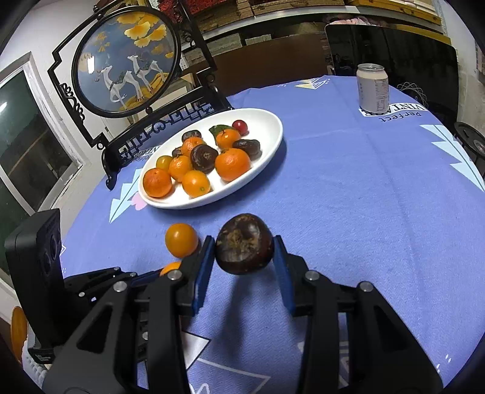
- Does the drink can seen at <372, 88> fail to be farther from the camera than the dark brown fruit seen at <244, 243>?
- No
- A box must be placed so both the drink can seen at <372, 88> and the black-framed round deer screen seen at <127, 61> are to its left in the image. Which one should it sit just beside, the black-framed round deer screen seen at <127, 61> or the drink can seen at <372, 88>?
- The drink can
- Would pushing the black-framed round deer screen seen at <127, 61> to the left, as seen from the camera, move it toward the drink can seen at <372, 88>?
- No
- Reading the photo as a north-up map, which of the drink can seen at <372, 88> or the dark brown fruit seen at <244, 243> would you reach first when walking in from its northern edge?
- The drink can
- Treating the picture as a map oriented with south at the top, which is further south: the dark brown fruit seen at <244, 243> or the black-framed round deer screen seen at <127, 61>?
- The black-framed round deer screen
